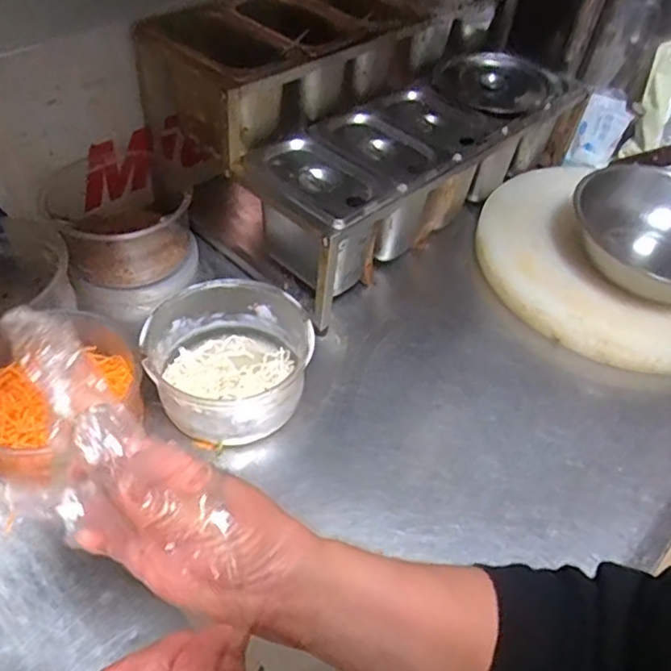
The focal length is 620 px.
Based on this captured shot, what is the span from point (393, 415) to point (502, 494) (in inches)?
5.78

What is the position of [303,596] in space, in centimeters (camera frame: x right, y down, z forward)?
(-1.7, 13.6, 32.6)

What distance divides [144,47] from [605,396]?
70.8 cm

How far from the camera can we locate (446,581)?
1.149ft

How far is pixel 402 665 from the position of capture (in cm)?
33.5

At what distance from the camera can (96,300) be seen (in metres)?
0.784

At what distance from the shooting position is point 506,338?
83.9 cm

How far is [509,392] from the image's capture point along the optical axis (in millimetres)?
763

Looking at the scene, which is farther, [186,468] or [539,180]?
[539,180]

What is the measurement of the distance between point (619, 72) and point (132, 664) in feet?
4.032

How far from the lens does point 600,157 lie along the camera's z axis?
3.532 ft

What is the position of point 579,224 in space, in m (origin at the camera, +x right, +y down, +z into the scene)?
(0.333, -0.151, 0.850)

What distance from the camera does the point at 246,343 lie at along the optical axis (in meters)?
0.764

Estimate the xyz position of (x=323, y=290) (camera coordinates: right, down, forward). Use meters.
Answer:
(-0.014, -0.055, 0.759)

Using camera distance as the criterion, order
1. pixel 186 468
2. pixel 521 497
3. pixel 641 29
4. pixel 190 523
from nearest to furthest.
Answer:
1. pixel 190 523
2. pixel 186 468
3. pixel 521 497
4. pixel 641 29

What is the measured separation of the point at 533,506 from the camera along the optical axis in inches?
25.85

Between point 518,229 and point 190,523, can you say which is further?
point 518,229

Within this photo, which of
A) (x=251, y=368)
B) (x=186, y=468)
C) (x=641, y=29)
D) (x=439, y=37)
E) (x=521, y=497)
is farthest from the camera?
(x=641, y=29)

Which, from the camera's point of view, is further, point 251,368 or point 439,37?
point 439,37

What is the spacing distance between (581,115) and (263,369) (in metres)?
0.692

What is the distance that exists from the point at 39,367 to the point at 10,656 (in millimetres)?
349

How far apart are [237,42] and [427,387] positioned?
500 mm

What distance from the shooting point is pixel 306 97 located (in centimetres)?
81.0
